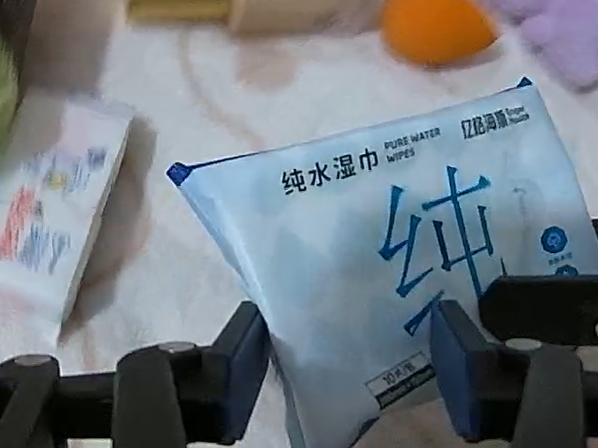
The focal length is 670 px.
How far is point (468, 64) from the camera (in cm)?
31.7
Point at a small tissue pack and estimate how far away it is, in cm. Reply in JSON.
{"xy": [37, 220], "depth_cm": 20.3}
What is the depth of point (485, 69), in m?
0.32
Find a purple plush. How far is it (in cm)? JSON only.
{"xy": [551, 7], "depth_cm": 32.2}
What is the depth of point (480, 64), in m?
0.32
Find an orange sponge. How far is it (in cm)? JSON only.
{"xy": [436, 25], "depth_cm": 28.9}
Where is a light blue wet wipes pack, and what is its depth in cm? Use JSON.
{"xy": [383, 220], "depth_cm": 16.0}
